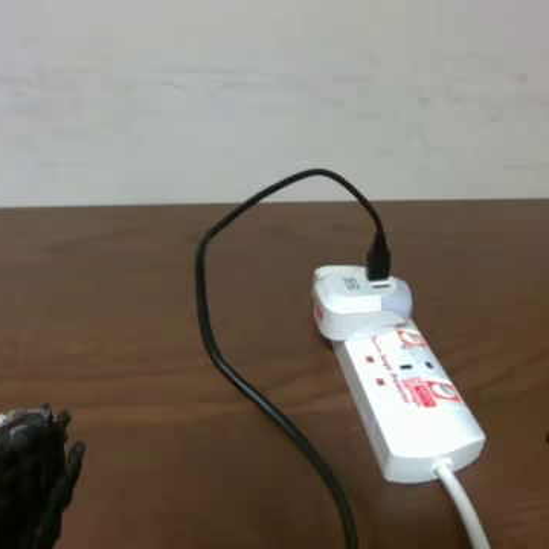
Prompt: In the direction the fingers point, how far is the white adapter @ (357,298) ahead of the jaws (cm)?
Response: around 24.3 cm

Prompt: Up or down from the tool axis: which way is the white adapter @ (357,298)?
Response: down

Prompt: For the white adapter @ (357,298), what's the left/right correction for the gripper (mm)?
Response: right 37 mm

